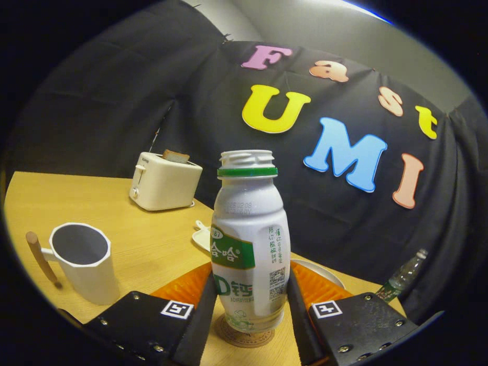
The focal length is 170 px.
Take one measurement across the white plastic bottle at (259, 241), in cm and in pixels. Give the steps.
Real span ≈ 5.1 cm
Edges: (210, 241), (289, 241)
Span in pixels = 289 − 210 = 79 px
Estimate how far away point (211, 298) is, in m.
0.097
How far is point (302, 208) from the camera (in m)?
0.725
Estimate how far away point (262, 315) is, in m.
0.104
